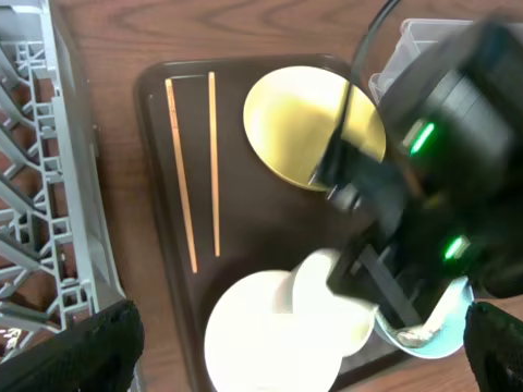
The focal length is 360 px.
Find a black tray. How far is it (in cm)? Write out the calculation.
Pixel: (280, 219)
Opposite edges: (158, 229), (335, 211)
Size in pixels = √((335 − 158)² + (229 − 211)²) = 178 px
Actual size ≈ 19.7 cm
Depth = focal length × actual size ÷ size in pixels = 360 × 19.7 ÷ 178 = 39.8 cm
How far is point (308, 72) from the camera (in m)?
0.481
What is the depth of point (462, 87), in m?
0.139
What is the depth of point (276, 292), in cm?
31.5
